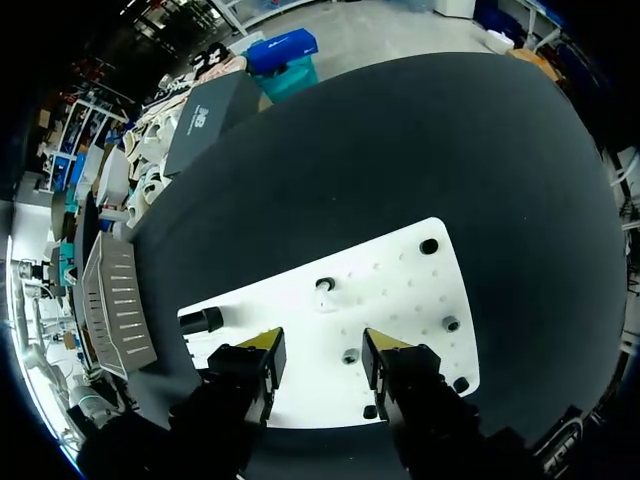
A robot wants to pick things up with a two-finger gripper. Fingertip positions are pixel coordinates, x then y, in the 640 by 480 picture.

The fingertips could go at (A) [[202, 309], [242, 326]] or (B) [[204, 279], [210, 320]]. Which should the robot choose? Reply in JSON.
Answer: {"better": "A", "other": "misses"}

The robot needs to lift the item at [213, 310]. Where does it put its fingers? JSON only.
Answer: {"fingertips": [[218, 295], [226, 337]]}

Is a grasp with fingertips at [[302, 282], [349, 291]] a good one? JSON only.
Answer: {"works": true}

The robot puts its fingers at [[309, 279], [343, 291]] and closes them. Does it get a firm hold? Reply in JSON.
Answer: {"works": true}

